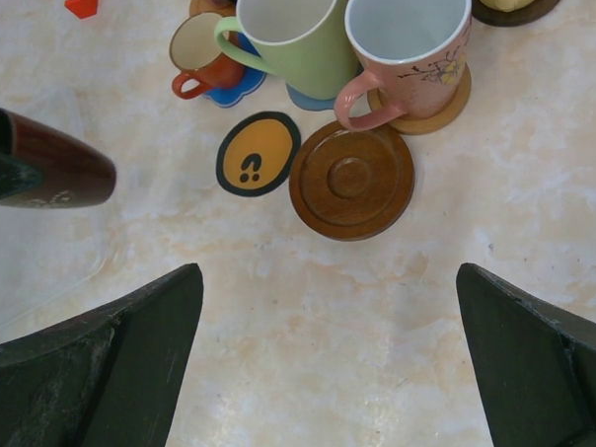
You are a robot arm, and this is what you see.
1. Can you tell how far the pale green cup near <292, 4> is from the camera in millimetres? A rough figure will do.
344 mm
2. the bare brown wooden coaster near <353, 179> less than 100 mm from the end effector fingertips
no
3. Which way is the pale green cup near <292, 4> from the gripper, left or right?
left
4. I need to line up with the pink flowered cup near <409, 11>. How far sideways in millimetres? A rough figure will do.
right 55 mm
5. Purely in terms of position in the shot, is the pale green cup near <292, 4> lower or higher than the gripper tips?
higher
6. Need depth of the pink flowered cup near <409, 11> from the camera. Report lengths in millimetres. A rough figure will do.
315 mm
